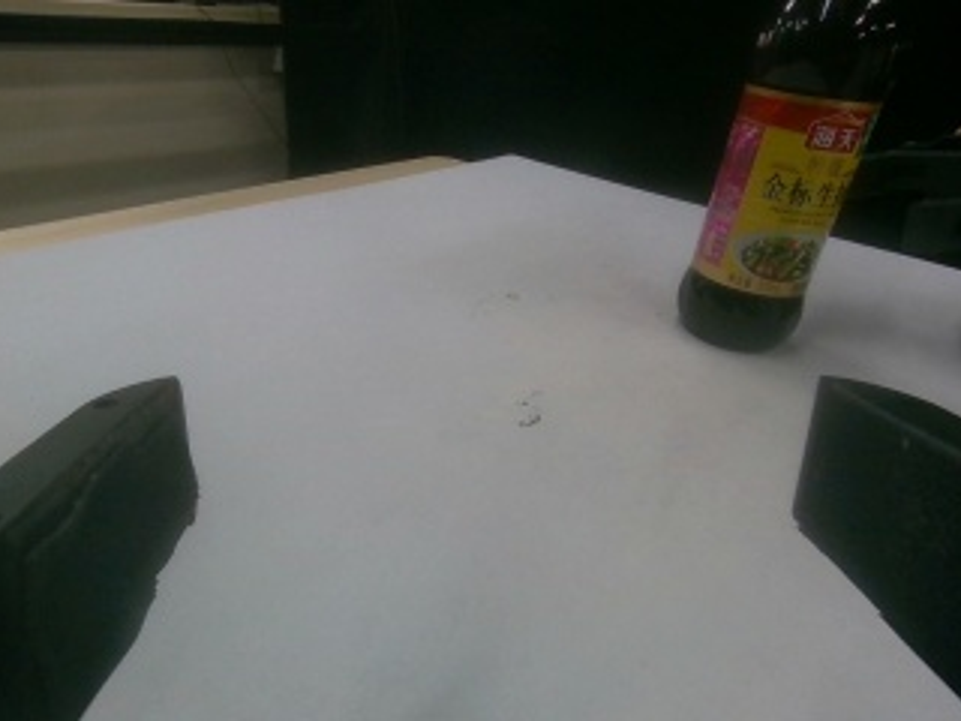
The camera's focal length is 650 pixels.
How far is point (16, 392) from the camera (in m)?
0.27
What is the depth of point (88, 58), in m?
1.40
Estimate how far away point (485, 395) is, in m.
0.30
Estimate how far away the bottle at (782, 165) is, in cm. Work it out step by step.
Real size ≈ 5.5 cm
Opposite edges: (729, 149), (844, 185)
Apparent size = √((844 - 729)² + (185 - 149)²) = 121 px
Distance from the camera = focal length × real size / apparent size = 650 × 5.5 / 121 = 29.5 cm
